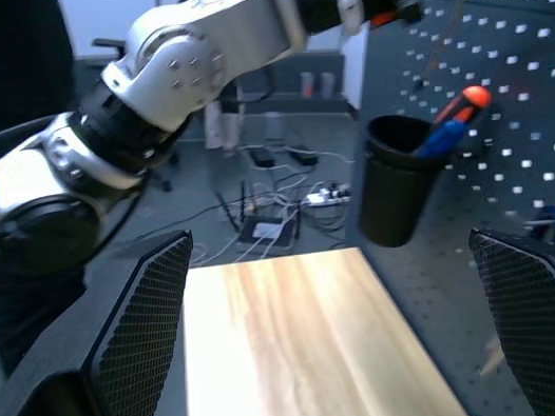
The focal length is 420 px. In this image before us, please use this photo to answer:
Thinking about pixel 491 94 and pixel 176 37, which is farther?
pixel 491 94

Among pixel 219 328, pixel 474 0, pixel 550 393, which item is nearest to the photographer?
pixel 550 393

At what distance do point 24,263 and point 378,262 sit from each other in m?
0.483

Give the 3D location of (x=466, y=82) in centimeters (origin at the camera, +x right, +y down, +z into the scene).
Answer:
(17.1, -11.4, 36.8)

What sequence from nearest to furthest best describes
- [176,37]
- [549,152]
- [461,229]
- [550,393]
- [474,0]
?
1. [550,393]
2. [176,37]
3. [549,152]
4. [474,0]
5. [461,229]

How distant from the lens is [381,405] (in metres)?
0.440

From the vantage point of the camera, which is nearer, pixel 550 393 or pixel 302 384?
pixel 550 393

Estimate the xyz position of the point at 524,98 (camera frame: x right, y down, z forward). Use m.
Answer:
(0.188, -0.083, 0.307)

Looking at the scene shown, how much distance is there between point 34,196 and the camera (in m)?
0.245

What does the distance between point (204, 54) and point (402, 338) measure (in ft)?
1.416

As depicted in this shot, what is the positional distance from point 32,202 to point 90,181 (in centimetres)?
3.3

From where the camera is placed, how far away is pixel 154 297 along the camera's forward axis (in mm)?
79

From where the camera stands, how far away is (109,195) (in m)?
0.268

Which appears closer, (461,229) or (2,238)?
(2,238)

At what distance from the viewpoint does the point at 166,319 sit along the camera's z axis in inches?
3.34

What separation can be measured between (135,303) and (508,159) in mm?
340

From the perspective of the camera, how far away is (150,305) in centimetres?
7.7

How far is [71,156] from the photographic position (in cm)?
24.7

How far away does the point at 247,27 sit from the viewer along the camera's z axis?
0.742 ft

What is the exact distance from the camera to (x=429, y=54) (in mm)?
421

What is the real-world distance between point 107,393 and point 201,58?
0.651 feet

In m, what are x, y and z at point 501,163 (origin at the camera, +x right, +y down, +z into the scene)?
(0.186, -0.037, 0.338)

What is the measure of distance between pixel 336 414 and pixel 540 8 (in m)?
0.406
